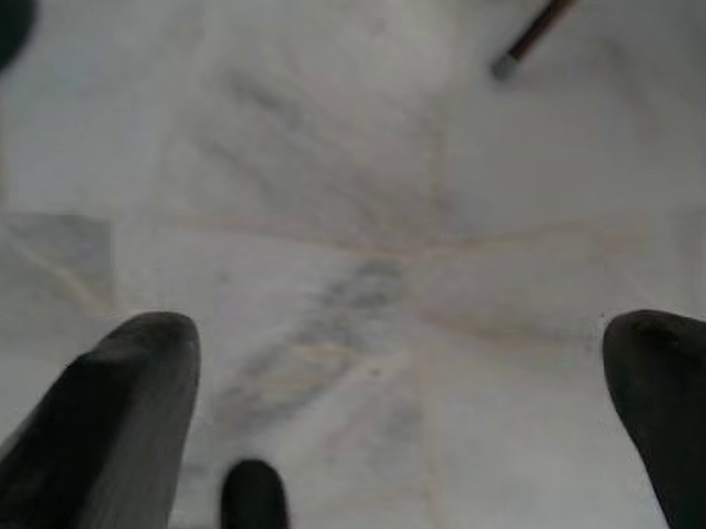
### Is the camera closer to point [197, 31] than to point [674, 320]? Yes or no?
no

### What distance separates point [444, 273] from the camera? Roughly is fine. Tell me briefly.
It's 73 cm away.

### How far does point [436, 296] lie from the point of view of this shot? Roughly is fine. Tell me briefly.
72 cm.

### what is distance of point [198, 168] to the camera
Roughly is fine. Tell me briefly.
Approximately 75 cm.

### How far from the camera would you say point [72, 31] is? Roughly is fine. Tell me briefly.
Point [72, 31] sits about 82 cm away.

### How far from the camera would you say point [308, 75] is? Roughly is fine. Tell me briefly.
Around 80 cm.

